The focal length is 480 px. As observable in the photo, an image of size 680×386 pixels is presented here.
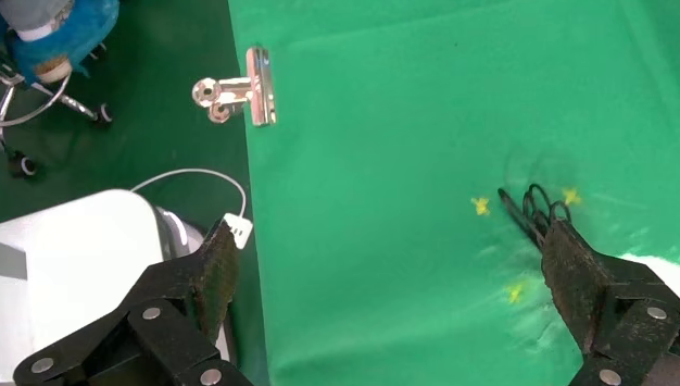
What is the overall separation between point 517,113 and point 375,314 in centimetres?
19.6

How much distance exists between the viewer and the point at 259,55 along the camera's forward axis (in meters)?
0.416

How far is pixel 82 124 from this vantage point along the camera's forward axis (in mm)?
1338

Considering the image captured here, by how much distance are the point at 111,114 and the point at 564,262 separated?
4.628 ft

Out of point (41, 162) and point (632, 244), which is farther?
point (41, 162)

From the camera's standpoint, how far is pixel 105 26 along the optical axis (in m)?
1.277

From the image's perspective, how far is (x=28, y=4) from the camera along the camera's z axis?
42.72 inches

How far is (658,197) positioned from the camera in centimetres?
34.3

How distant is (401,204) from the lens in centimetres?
36.6

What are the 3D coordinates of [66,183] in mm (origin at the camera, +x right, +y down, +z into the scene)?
(-731, -25, 1291)

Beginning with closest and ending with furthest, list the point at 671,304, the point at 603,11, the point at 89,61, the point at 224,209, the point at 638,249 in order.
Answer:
the point at 671,304 → the point at 638,249 → the point at 603,11 → the point at 224,209 → the point at 89,61

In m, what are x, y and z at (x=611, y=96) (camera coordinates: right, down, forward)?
(0.219, -0.078, 0.374)

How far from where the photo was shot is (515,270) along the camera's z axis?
1.116 ft

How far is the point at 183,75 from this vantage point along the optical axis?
4.425ft

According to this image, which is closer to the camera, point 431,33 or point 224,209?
point 431,33

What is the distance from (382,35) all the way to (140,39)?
120.0 cm

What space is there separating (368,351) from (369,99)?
7.95 inches

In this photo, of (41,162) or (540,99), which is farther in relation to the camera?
(41,162)

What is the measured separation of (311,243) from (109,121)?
1.162 meters

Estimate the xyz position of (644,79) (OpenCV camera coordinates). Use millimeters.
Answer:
(247, -92, 375)

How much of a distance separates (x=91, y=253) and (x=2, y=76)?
2.305 feet

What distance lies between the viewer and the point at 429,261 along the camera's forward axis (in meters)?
0.350

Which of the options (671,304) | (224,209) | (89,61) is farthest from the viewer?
(89,61)
